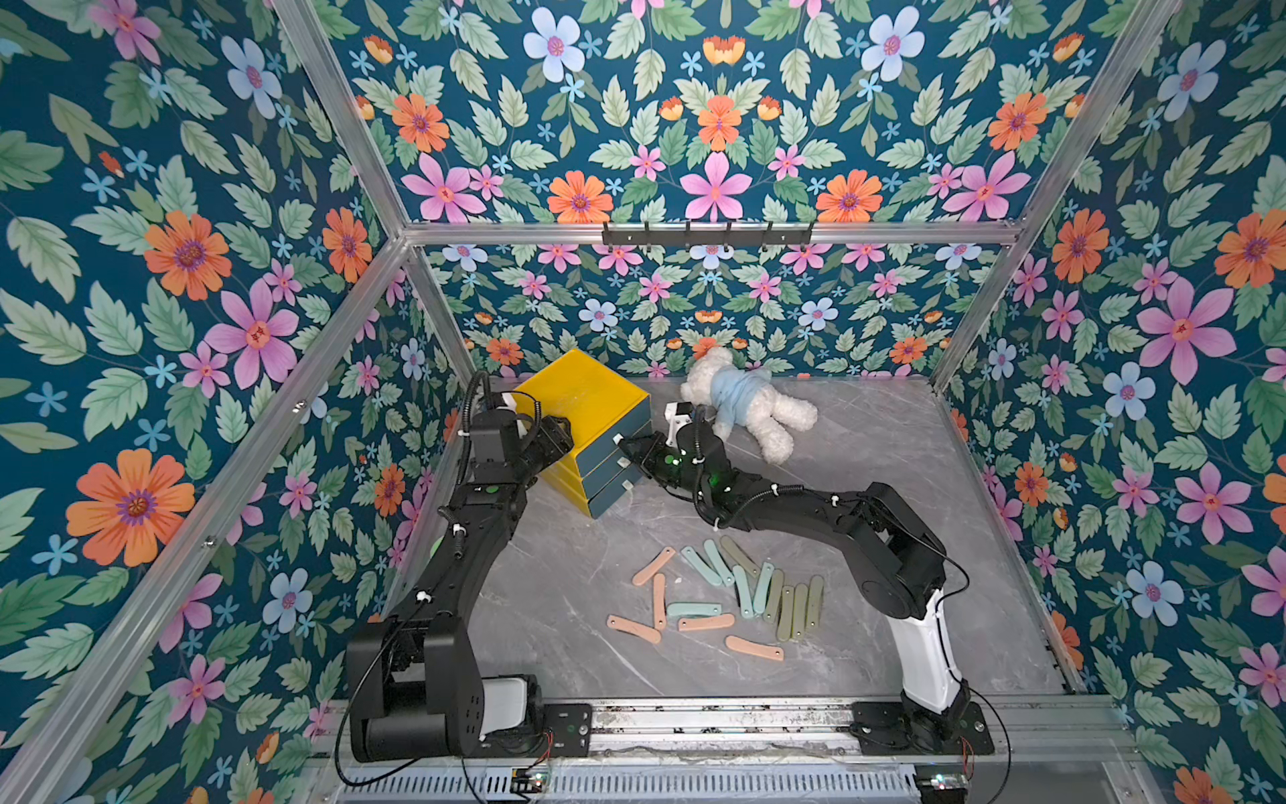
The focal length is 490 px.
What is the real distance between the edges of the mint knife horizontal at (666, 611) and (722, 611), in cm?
9.8
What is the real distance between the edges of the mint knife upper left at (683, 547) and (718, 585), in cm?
9.5
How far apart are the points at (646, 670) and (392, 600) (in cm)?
51.2
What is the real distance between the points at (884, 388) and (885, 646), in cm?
62.3
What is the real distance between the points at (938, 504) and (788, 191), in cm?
68.7
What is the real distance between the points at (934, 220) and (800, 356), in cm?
39.4
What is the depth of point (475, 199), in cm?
90.8
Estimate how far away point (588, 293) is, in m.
1.076
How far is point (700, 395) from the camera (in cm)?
112.0
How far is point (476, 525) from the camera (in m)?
0.563
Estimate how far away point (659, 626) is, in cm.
84.9
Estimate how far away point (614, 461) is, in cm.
92.3
